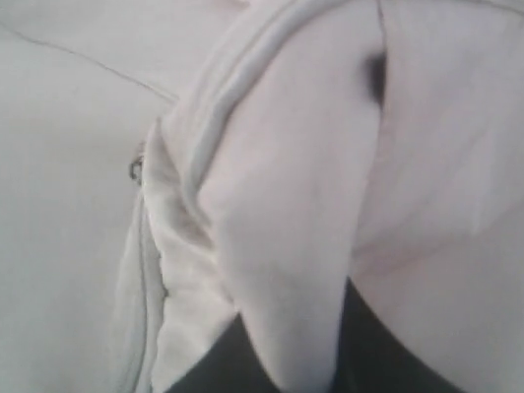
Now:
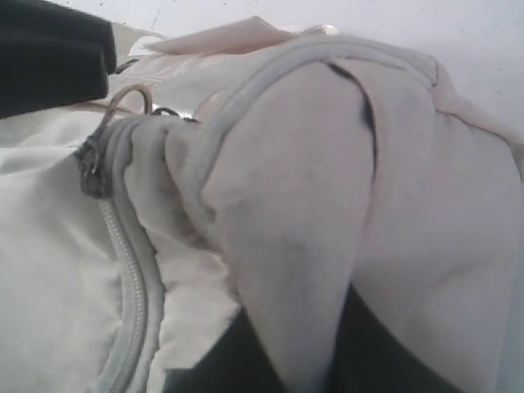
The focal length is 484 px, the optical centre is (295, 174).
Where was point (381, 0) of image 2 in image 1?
out of view
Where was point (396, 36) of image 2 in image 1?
out of view
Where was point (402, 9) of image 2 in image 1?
out of view
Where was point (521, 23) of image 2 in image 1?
out of view
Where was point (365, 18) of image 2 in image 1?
out of view
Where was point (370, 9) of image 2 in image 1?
out of view
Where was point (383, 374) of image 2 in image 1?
on the gripper
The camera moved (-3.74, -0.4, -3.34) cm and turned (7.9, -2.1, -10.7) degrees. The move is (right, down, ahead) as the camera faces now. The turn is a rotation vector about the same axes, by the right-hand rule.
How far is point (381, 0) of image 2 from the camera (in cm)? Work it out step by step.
In image 1: out of view, so can't triangulate
Depth ≈ 42.4 cm
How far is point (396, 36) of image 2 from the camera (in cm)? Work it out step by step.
In image 1: out of view, so can't triangulate
Depth ≈ 39.9 cm
